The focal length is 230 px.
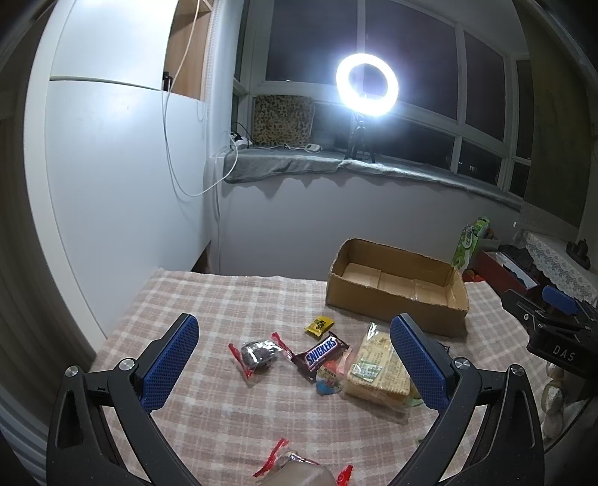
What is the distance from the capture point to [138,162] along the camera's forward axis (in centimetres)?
34.4

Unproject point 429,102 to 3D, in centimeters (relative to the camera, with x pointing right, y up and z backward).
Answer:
(100.0, 108.1, -123.2)

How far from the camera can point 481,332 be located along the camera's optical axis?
0.316 meters

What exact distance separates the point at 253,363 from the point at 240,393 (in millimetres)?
44

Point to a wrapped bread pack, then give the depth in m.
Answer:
[378, 365], 0.238 m

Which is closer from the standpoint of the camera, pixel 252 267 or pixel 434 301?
pixel 434 301

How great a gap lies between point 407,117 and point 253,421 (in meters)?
1.767

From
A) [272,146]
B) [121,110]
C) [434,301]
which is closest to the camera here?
[121,110]

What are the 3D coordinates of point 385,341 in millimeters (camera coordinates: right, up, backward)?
(120, -123, -271)

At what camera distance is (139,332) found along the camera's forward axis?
0.940 feet

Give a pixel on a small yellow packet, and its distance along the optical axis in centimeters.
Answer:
[318,324], 34.1 centimeters

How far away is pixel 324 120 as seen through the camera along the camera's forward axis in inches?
50.41

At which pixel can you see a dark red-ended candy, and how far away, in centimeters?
[259, 353], 26.0 centimeters

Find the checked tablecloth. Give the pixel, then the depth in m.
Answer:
(223, 298), 0.387 m

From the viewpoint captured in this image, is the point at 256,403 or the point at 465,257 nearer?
the point at 256,403

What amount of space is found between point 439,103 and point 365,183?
128.7cm

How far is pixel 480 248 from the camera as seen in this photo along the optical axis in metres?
0.787

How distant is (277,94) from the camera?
1203 mm

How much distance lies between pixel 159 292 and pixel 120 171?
0.767ft

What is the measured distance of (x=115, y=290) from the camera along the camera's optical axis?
303 millimetres

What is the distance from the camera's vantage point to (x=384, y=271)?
0.489 metres
